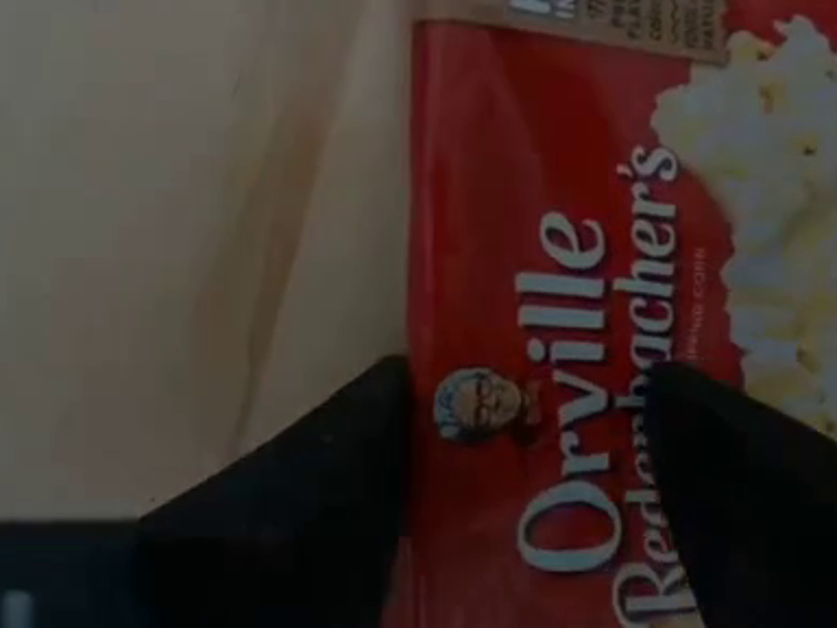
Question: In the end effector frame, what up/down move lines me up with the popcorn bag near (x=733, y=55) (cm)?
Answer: 5.0 cm up

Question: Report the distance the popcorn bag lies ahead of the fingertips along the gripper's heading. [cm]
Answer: roughly 1.9 cm

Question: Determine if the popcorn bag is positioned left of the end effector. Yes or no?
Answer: no

